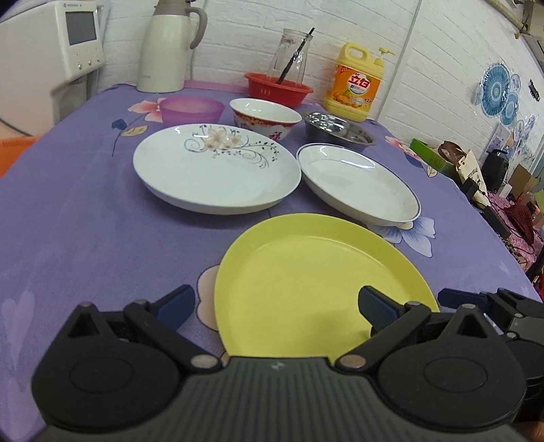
[INFO] the surface at [406, 322] camera range: 8 cm.
[INFO] depth of the surface at [357, 333]: 17 cm.
[INFO] camera range gap the surface at [198, 85] over the surface at [324, 133]: 23 cm.
[INFO] the surface at [449, 320] observed depth: 8 cm.
[INFO] range to the surface at [330, 60]: 67 cm.
[INFO] the surface at [229, 175] z distance from camera: 28 cm.
